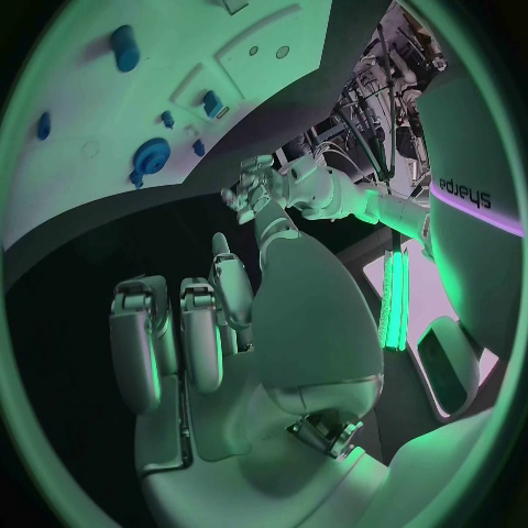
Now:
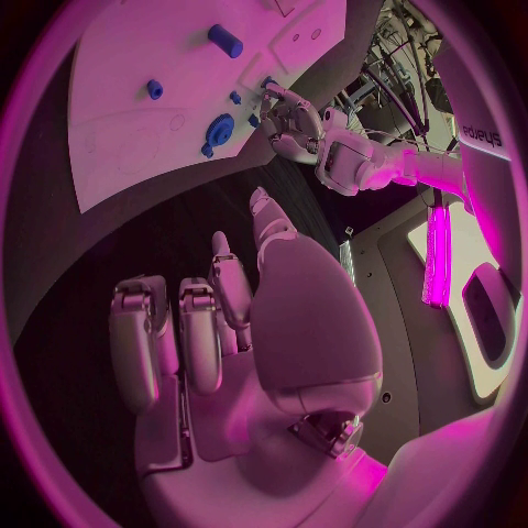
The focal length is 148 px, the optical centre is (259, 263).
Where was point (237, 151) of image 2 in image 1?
[181, 178]
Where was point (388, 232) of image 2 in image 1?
[344, 266]
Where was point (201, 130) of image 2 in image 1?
[127, 156]
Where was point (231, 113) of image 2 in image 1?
[166, 138]
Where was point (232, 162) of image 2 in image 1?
[178, 188]
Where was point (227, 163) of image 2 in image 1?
[171, 190]
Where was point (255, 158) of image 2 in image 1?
[208, 186]
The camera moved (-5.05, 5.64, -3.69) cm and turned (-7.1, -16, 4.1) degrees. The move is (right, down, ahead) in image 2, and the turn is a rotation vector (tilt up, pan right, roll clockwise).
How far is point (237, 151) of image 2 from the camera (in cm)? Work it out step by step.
In image 1: (181, 178)
Lens distortion: too large to triangulate
Depth ≈ 37.6 cm
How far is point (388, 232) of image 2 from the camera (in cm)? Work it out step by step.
In image 1: (344, 266)
Lens distortion: too large to triangulate
Depth ≈ 184.7 cm
